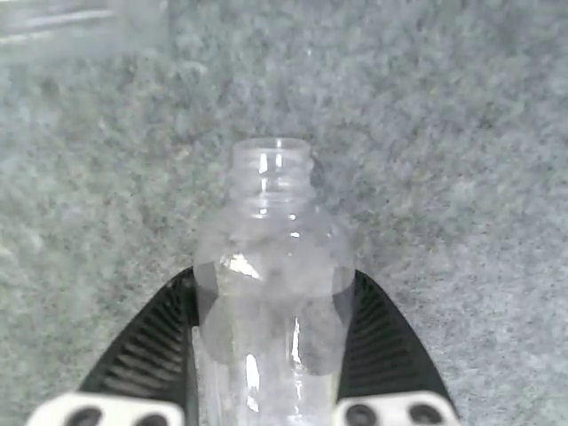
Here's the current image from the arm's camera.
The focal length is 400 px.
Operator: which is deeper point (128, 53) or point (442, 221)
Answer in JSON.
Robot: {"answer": "point (442, 221)"}
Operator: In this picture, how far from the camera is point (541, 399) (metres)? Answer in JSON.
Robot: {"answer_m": 0.16}
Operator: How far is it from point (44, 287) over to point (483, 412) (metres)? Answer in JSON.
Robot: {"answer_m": 0.17}
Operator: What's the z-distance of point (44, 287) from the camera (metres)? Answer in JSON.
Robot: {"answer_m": 0.13}
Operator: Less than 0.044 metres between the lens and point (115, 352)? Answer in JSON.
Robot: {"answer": false}
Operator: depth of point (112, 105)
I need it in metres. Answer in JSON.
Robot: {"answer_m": 0.11}
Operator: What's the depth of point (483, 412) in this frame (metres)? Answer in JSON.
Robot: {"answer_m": 0.16}
